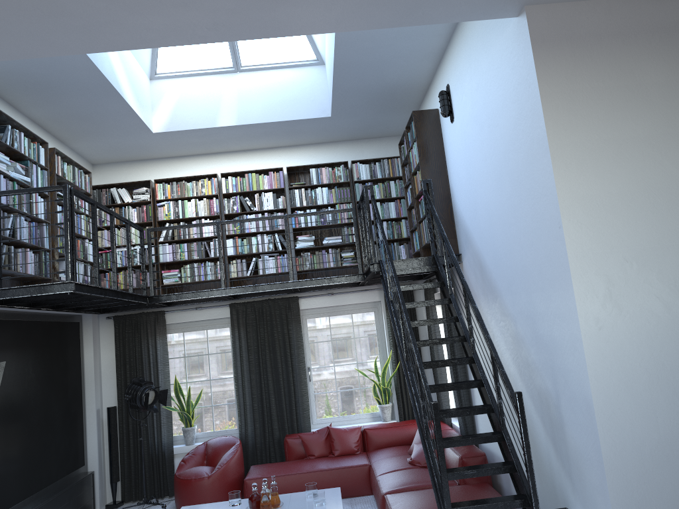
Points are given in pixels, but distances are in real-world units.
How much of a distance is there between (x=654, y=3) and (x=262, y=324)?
19.0 ft

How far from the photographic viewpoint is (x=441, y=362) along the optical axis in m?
4.89

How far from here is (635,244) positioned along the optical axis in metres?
3.59

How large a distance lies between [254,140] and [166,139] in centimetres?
116

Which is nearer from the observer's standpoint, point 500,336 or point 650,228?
point 650,228

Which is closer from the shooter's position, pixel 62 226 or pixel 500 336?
pixel 500 336

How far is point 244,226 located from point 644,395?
18.1ft

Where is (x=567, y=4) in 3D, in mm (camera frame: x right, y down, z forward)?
(1491, -1484, 3845)

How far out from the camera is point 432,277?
7.73 metres

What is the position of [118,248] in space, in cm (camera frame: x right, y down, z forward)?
(-294, 23, 782)

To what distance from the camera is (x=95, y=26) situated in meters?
3.52

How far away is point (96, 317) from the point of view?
7833 millimetres

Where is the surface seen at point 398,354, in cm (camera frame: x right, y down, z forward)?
(78, 164, 783)

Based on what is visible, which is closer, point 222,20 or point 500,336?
point 222,20

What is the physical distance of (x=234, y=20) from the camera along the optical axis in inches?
143

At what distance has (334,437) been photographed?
23.5 feet

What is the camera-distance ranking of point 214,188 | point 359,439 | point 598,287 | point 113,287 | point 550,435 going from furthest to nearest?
point 214,188 → point 359,439 → point 113,287 → point 550,435 → point 598,287

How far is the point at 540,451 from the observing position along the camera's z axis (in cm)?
437

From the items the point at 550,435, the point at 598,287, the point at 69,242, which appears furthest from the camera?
the point at 69,242

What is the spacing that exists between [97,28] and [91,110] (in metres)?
3.13

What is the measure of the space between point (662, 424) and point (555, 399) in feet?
2.31

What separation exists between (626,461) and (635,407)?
1.02 ft

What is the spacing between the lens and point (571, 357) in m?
3.65
